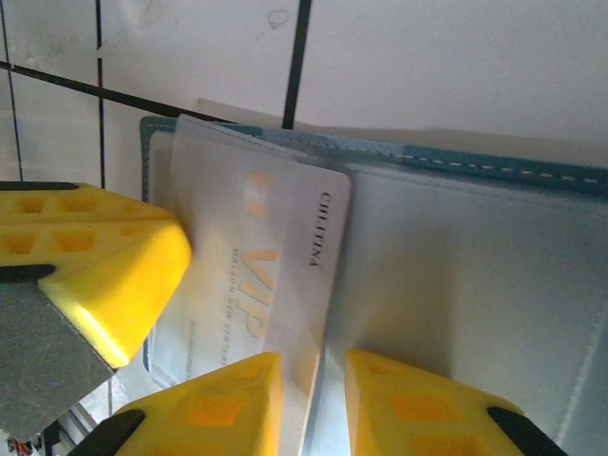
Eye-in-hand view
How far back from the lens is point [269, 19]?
96mm
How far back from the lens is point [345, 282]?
95mm
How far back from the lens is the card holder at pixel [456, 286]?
80mm
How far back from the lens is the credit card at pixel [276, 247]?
101mm
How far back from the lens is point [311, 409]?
107mm
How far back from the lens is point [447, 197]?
78mm
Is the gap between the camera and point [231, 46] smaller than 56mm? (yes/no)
no
